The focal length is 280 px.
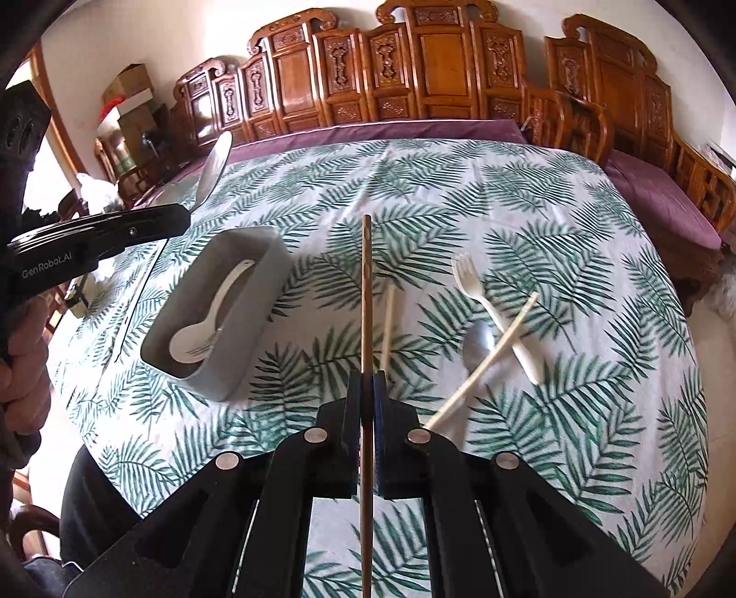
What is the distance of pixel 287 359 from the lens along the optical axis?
270mm

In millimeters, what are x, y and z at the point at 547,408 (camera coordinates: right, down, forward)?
(152, 82, 193)

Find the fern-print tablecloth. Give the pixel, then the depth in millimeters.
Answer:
(528,221), 333 millimeters

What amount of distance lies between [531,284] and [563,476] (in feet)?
0.650

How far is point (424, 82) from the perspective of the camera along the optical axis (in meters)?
0.897

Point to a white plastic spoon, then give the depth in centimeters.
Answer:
(202,331), 29.4 centimeters

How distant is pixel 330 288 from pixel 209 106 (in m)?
1.763

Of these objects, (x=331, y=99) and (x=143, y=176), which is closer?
(x=331, y=99)

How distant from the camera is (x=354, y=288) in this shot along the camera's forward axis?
31.1cm

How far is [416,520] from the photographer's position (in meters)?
0.164

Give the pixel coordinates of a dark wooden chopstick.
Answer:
[365, 294]

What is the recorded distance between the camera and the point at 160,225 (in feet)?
0.395

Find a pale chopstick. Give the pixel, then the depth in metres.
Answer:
(389,322), 0.273 metres

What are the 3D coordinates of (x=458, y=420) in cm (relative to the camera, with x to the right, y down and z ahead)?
(7.4, 8.8, 20.6)

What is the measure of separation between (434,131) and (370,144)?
46.6cm

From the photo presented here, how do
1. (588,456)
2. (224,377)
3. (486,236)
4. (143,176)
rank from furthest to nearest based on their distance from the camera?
(143,176), (486,236), (224,377), (588,456)

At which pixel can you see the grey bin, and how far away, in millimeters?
[264, 262], 290 millimeters

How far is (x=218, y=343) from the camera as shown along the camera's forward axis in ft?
0.756

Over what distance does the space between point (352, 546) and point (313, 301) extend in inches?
9.66

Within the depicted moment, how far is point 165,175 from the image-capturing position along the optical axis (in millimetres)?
1345

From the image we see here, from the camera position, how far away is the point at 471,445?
0.191 metres

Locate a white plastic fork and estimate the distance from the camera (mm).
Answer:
[492, 313], 252 mm

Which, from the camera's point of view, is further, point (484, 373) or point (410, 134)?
point (410, 134)
